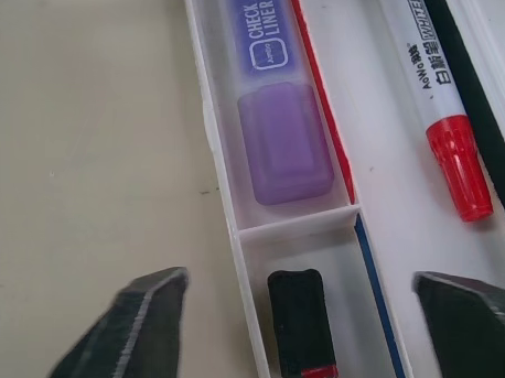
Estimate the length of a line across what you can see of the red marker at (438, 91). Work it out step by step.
True size ≈ 1.2 cm
Opposite edges: (416, 99), (455, 86)
Size in the image = sqrt((455 - 416)^2 + (99 - 86)^2) = 41 px
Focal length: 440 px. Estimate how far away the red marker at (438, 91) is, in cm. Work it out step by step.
Distance = focal length * true size / size in the image = 440 * 1.2 / 41 = 12.9 cm
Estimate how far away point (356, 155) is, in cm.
14.5
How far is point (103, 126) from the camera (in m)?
0.151
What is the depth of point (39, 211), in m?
0.142
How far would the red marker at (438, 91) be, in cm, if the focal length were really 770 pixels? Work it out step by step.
Distance = focal length * true size / size in the image = 770 * 1.2 / 41 = 22.5 cm
